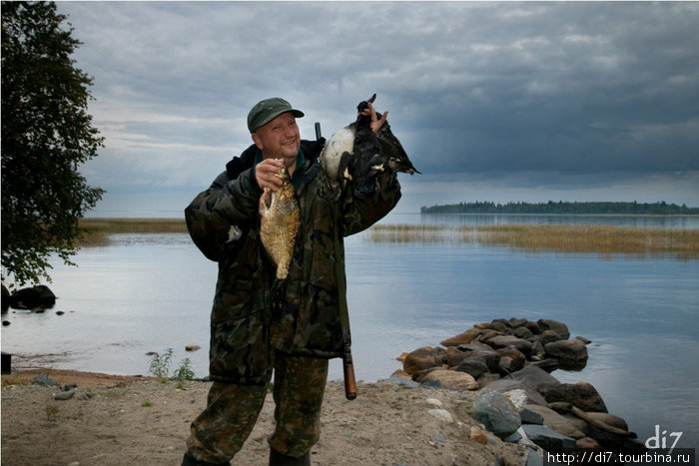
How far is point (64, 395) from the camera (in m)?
7.988
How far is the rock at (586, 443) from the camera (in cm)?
961.7
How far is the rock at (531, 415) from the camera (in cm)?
939.8
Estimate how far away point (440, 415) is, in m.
7.672
